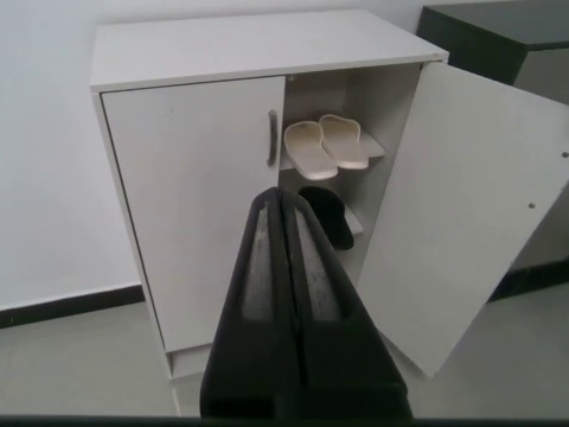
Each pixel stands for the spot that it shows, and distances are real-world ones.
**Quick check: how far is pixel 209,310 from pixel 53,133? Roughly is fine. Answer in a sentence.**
The vector from pixel 209,310 to pixel 53,133 has a length of 18 in.

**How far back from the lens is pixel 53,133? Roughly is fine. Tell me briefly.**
The camera sees pixel 53,133 at a depth of 28 in.

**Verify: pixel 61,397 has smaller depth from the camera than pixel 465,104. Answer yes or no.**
No.

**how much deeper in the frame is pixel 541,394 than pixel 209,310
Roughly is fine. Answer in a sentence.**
The distance from the camera to pixel 541,394 exceeds that to pixel 209,310 by 10 in.

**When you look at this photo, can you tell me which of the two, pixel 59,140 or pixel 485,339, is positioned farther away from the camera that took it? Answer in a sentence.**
Measured from the camera, the farther of pixel 59,140 and pixel 485,339 is pixel 485,339.

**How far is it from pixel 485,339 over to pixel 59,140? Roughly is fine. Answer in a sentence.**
Pixel 59,140 lies at a distance from pixel 485,339 of about 47 in.

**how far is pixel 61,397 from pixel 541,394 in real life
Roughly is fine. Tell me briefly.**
Pixel 541,394 and pixel 61,397 sit about 48 in from each other.

